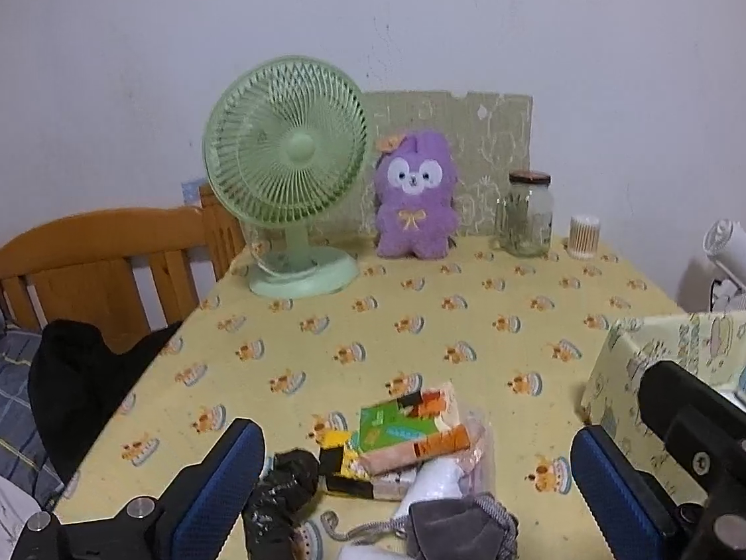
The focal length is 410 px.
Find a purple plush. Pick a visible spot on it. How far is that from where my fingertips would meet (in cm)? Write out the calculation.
Where the fingertips would meet: at (415, 417), depth ≈ 13.1 cm
Purple plush: at (417, 218), depth ≈ 65.3 cm
Forward = object depth − fingertip depth = 65.3 − 13.1 = 52.2 cm
Right of the fingertips ≈ 0.2 cm
Down from the fingertips ≈ -18.4 cm
Total distance = √(forward² + right² + down²) = √(52.2² + 0.2² + (-18.4)²) = 55.3 cm
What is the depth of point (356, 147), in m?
0.498
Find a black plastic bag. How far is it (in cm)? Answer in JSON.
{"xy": [284, 491], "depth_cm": 22.8}
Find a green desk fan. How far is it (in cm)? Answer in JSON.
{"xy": [284, 144], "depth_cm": 42.5}
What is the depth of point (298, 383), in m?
0.394
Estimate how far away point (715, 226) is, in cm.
69.0
